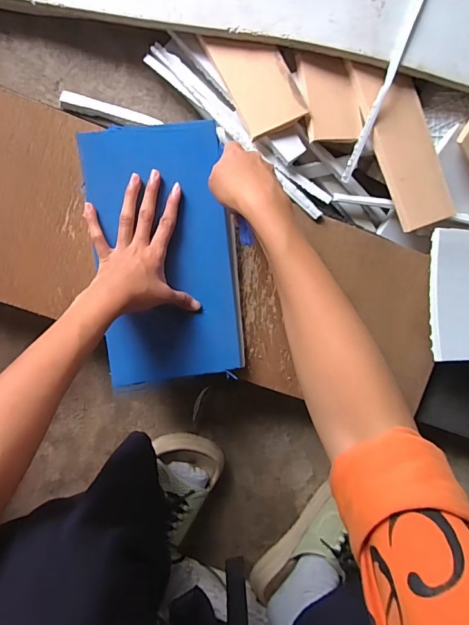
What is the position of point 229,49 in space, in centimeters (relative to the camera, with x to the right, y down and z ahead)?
(-0.6, -31.5, 48.4)

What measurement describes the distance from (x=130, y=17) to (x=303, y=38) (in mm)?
200

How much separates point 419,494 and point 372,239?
34.5 centimetres

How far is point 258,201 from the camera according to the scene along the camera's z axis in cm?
34.3

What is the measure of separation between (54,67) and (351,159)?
0.386m

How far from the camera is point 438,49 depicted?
520 millimetres

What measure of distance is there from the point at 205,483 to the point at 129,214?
1.199 ft

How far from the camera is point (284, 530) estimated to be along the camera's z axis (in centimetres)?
62.3

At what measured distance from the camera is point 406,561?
227 mm

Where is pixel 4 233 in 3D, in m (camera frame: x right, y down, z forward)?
(-0.260, -0.090, 0.448)

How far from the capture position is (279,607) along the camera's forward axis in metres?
0.579

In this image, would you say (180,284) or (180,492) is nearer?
(180,284)

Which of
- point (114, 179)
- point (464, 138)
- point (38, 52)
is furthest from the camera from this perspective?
point (464, 138)

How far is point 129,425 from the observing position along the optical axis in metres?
0.569

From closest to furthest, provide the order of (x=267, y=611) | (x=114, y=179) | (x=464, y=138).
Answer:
(x=114, y=179) < (x=464, y=138) < (x=267, y=611)

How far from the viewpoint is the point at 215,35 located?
0.474 metres

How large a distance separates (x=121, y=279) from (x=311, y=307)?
0.187 metres

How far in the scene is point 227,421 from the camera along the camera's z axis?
23.56 inches

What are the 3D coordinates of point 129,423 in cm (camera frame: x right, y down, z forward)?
(-14.6, 15.4, 56.9)

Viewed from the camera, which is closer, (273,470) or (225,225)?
(225,225)

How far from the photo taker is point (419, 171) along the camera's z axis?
1.716 feet

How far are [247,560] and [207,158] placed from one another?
569 mm

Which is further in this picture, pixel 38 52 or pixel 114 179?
pixel 38 52
